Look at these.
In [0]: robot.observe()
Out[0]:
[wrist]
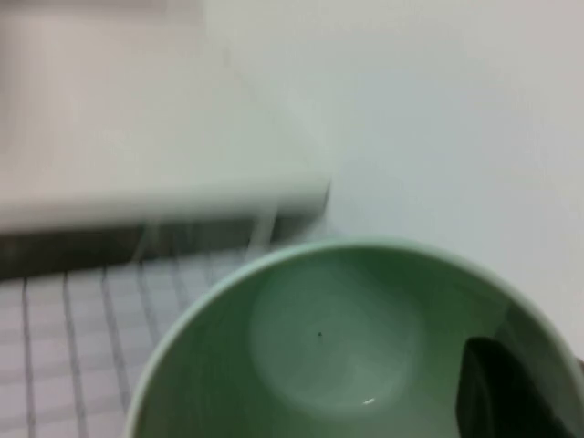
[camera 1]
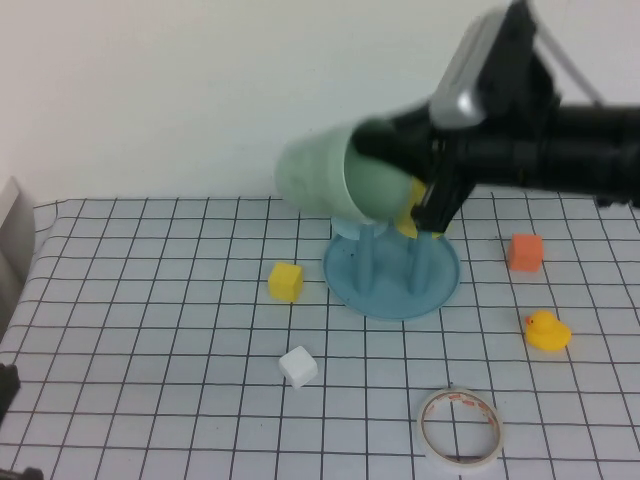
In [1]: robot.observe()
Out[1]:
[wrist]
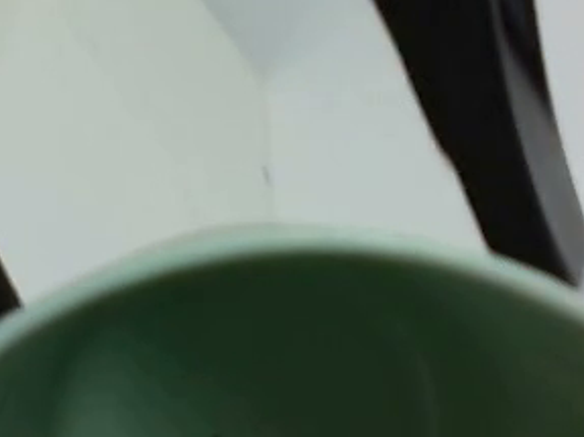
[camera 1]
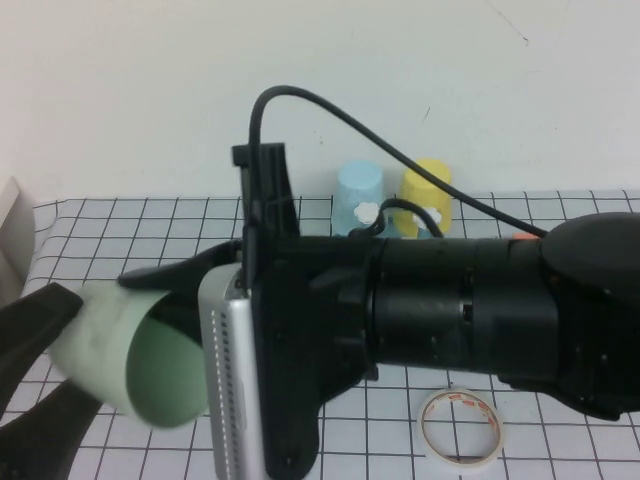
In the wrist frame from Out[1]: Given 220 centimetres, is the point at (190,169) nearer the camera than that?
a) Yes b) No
a
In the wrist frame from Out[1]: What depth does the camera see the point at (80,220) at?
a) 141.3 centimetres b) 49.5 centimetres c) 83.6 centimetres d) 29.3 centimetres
c
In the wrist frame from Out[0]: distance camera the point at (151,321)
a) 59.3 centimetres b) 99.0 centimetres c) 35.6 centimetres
a
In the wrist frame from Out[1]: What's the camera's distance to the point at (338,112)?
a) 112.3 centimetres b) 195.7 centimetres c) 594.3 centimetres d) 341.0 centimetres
a
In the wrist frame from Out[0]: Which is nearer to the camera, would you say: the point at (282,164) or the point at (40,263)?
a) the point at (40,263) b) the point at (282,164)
a
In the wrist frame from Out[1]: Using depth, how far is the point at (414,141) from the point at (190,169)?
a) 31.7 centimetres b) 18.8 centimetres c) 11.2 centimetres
b
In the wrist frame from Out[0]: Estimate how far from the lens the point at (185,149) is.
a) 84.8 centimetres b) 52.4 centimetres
a
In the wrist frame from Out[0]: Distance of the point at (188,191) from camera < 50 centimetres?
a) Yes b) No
b
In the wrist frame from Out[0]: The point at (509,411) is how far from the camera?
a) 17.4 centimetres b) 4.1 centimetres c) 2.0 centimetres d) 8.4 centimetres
d
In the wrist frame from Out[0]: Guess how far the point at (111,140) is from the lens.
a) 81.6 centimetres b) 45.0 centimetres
a
